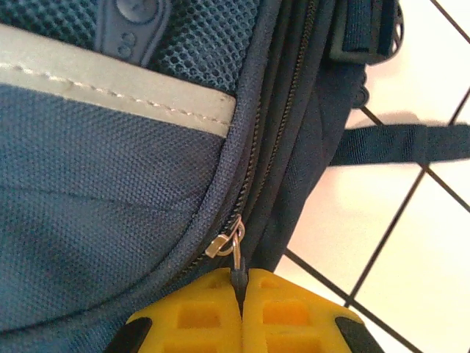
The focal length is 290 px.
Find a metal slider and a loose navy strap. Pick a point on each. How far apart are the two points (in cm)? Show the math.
Metal slider: pixel (224, 241), depth ≈ 8.5 cm
Loose navy strap: pixel (396, 143), depth ≈ 17.5 cm
Offset across the image ≈ 10.9 cm
Depth offset = 17.5 − 8.5 = 9.0 cm
Total distance = √(offset across the image² + depth offset²) = √(10.9² + 9.0²) = 14.1 cm
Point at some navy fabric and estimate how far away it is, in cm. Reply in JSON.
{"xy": [103, 162], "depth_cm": 6.3}
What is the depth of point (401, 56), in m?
0.19
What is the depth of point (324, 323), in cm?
6.0
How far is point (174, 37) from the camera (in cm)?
6.6
